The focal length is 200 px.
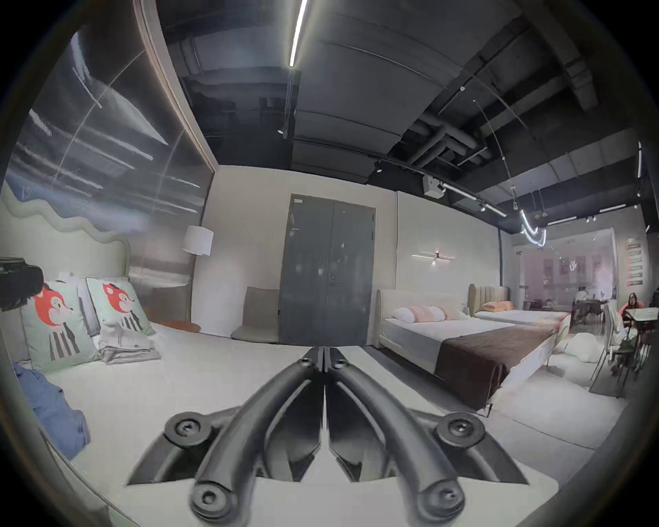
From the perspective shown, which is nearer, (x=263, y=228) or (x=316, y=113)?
(x=316, y=113)

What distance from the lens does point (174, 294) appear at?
192.6cm

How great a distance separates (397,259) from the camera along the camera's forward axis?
10.517 ft

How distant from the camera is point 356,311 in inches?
118.21

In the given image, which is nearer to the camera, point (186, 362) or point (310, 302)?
point (186, 362)

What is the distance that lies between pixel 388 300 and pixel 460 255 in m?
2.140

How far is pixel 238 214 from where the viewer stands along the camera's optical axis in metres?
2.714

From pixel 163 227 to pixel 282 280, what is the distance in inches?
69.17

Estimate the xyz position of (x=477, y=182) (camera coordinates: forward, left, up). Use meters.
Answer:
(2.923, -2.937, 1.634)

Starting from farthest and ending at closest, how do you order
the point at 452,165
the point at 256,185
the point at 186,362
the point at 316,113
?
the point at 452,165
the point at 256,185
the point at 316,113
the point at 186,362

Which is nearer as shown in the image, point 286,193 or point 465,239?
point 286,193

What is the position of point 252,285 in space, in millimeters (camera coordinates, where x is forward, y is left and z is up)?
(2671, 1110, -299)

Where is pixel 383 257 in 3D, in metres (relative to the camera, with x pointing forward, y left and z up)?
(3.173, -0.904, 0.113)

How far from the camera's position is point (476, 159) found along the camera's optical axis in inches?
108.28

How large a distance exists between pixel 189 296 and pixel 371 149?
3.301 meters

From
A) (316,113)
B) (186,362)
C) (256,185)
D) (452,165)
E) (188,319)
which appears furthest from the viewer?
(452,165)

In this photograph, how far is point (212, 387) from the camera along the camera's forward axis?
0.561 metres

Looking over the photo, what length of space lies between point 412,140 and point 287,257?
3.105 m

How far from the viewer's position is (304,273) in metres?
2.870

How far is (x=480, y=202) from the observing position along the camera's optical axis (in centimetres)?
285.0

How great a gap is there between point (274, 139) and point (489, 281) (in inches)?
222.33

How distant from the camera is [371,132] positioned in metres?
1.983

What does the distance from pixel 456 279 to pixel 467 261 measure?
0.583 metres
